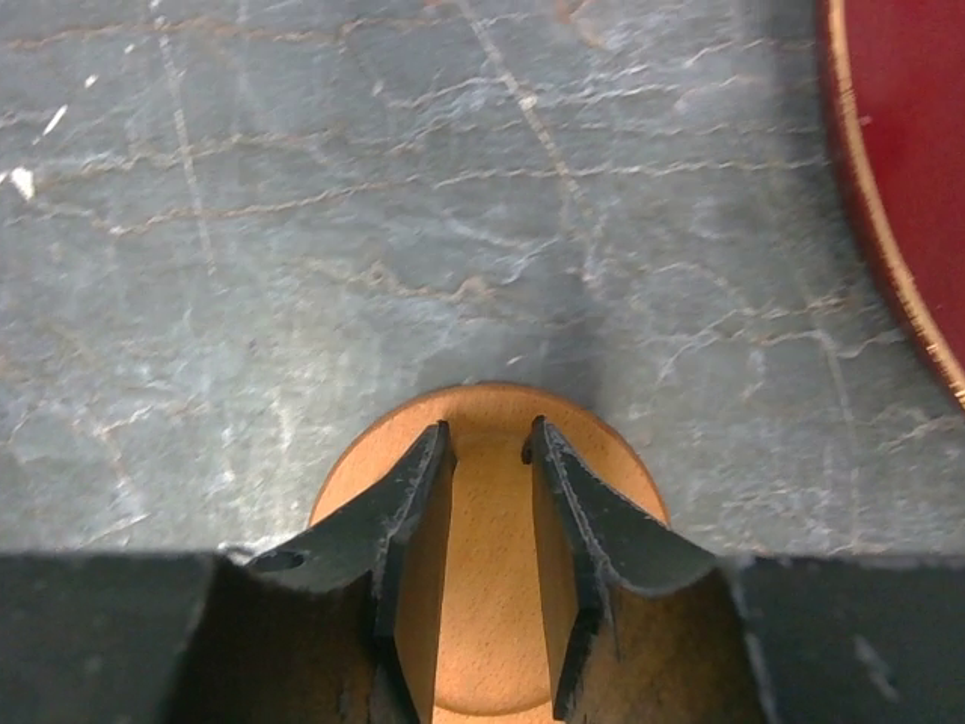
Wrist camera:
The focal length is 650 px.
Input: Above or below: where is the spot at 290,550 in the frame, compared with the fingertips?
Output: below
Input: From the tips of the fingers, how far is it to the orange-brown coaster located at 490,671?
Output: 5.4cm
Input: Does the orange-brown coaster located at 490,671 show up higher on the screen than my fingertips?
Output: no
